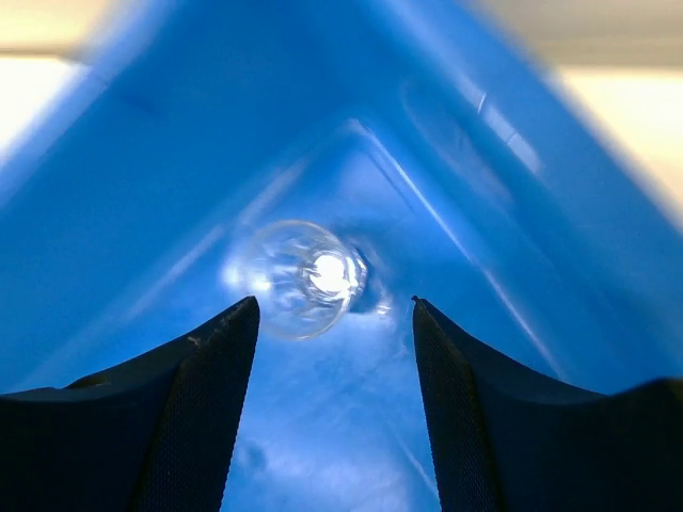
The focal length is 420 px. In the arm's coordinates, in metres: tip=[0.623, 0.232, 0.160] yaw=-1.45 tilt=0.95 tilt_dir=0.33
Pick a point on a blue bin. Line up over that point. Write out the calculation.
Blue bin: pixel (380, 122)
Spot straight below the gripper: (398, 291)
Error right in the image ≈ -0.009 m
Error up in the image ≈ 0.111 m
Image right, in the arm's axes = (cos(yaw), sin(yaw)) = (cos(-1.45), sin(-1.45)) = (0.121, -0.993)
Image up, in the arm's axes = (-sin(yaw), cos(yaw)) = (0.993, 0.121)
Move = error right × image right + error up × image up = -0.009 × (0.121, -0.993) + 0.111 × (0.993, 0.121) = (0.109, 0.022) m
New position = tip + move = (0.623, 0.232) + (0.109, 0.022) = (0.732, 0.254) m
Length of the move = √(0.109² + 0.022²) = 0.111 m
Lined up already (within 0.02 m)? 0.111 ≥ 0.02, so no
